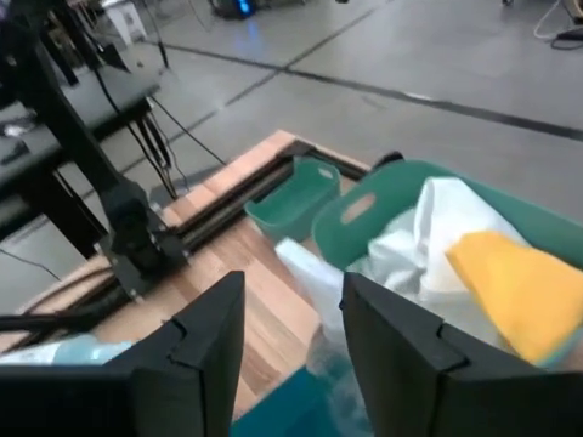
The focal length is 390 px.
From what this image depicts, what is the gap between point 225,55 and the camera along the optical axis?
3.982 metres

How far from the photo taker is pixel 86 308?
617mm

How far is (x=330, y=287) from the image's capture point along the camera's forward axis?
25.1 centimetres

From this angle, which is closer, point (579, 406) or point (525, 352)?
point (579, 406)

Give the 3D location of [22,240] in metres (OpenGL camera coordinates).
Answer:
(-1.840, -0.153, -2.526)

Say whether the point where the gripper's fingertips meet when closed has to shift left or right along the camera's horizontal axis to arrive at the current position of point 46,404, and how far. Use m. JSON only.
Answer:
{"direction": "left", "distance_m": 0.022}

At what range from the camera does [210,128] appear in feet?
9.610

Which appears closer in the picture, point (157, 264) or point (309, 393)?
point (309, 393)

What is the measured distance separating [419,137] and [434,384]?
226.3cm

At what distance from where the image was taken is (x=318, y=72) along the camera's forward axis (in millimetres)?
3094

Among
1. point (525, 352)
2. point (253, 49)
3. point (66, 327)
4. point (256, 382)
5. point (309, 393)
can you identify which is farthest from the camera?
point (253, 49)

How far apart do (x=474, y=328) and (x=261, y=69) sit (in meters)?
3.379

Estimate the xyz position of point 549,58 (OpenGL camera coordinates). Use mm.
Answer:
(1465, 914, -2377)

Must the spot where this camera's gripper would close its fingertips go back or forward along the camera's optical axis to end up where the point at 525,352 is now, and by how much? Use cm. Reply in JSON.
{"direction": "forward", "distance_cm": 26.3}

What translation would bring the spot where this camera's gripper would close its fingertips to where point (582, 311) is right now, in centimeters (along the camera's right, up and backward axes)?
(25.7, -6.4, -26.3)

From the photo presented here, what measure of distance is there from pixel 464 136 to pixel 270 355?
190.8 centimetres

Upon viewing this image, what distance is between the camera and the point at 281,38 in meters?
3.881

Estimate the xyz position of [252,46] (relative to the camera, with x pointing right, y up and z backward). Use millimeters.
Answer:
(-407, 1729, -3941)

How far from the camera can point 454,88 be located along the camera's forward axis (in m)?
2.421

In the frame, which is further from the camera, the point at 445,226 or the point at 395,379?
the point at 445,226

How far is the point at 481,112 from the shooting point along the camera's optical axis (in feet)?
7.184

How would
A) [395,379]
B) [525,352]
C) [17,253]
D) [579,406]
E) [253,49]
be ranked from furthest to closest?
[253,49], [17,253], [525,352], [395,379], [579,406]

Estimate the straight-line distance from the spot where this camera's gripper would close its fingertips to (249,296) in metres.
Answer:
0.497

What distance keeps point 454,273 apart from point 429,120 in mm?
2018

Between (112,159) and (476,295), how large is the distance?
3.131 m

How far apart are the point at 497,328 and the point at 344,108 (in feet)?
7.754

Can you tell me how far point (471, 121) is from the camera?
215.1 centimetres
